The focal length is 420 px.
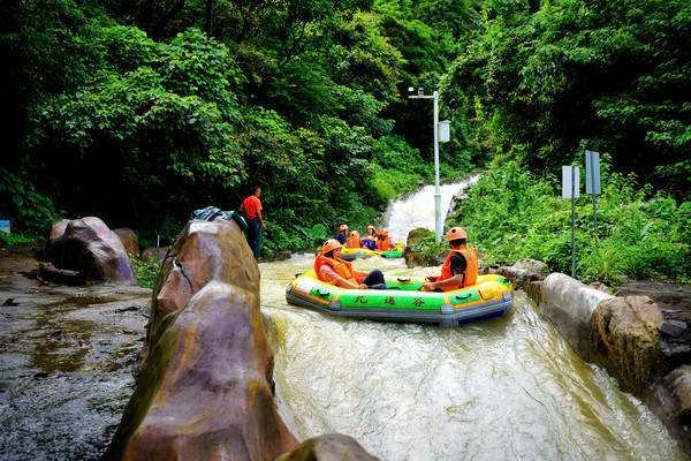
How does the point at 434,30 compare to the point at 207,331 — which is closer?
the point at 207,331

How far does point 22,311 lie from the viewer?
4609mm

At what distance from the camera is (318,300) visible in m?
6.18

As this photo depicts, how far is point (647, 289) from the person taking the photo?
5.14 meters

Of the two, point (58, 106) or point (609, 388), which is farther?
point (58, 106)

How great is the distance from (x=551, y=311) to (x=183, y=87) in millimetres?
8988

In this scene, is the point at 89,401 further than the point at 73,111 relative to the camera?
No

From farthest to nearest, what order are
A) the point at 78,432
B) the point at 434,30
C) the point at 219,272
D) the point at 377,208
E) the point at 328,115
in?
the point at 434,30, the point at 377,208, the point at 328,115, the point at 219,272, the point at 78,432

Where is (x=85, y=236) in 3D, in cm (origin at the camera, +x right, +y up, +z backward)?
(-417, -10, -667)

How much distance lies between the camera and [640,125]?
10.1 meters

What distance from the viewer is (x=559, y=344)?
193 inches

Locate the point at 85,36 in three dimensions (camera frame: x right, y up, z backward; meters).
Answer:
(-4.20, 3.14, -6.72)

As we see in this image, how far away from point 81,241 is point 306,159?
28.2 ft

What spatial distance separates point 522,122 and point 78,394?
15443 mm

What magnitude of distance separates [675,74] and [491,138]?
9018 millimetres

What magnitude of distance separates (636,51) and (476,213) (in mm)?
5668

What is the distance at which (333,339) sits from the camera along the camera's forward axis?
17.1 feet

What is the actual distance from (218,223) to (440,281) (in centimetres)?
330

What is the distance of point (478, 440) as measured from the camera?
11.0 ft

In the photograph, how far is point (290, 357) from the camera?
4.64m

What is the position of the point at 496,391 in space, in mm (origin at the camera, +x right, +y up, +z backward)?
(1465, -1554, -4020)

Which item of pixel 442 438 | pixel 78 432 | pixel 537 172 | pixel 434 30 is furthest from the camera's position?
pixel 434 30

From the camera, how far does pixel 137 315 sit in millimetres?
4871
